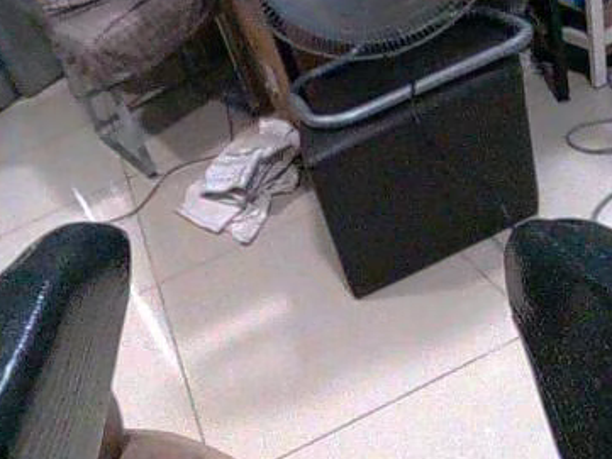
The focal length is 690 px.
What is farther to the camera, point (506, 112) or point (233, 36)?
point (233, 36)

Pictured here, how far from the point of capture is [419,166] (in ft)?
3.532

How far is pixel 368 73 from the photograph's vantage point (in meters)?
1.116

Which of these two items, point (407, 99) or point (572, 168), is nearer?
point (407, 99)

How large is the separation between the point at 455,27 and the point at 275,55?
38.2 centimetres

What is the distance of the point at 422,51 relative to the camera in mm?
1112

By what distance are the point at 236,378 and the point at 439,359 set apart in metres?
0.324

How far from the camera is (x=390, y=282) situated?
1183 mm

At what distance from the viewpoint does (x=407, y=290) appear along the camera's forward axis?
1165 millimetres

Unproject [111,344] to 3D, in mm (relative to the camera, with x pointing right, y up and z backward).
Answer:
(-28, -16, -98)

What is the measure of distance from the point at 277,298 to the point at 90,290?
116.2 centimetres

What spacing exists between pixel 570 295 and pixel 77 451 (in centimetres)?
6.0

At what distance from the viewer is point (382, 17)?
103.8 centimetres

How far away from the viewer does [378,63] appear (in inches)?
44.62

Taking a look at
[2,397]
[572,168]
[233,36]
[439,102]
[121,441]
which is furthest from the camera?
[233,36]

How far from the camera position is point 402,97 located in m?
1.039

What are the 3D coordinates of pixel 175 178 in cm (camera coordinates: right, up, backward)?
(-31.8, 12.3, -166.0)

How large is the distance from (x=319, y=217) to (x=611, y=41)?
68.4 centimetres

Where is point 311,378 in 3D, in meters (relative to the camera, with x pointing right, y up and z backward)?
(0.006, -0.229, -1.085)

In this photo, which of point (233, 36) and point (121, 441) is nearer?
point (121, 441)

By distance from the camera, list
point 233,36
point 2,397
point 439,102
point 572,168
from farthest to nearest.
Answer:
point 233,36 > point 572,168 > point 439,102 > point 2,397

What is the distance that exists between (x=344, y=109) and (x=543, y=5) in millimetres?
583

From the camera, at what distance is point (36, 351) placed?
0.068 m
